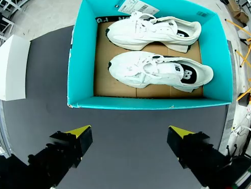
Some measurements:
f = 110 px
Camera distance of the paper tag at (133, 4)? No need to be exact. Don't use digits.
Answer:
Twenty-two centimetres
The point at (165, 48) is how far from the camera? No need to be exact. Don't use digits.
Answer:
Thirty-two centimetres
How far is the paper tag at (133, 4) located from the point at (66, 21)? No need to be exact. Don't use digits.
Answer:
Thirty-one centimetres
Camera-to-point at (206, 17) range? No need to be exact. Don't use digits.
Answer:
Twenty centimetres
How far from the camera would you say the point at (214, 82) is? No need to be exact. Don't use digits.
Answer:
Twenty-five centimetres
Does the point at (157, 84) appear closer to the camera than the point at (136, 36) in this picture? (Y/N)
Answer:
N
how far apart the point at (165, 48) and the point at (171, 78)
No need to be exact. Don't use digits.
Answer:
Sixteen centimetres
Distance from camera to the point at (171, 78): does it exceed 10 centimetres? (Y/N)
Answer:
Y
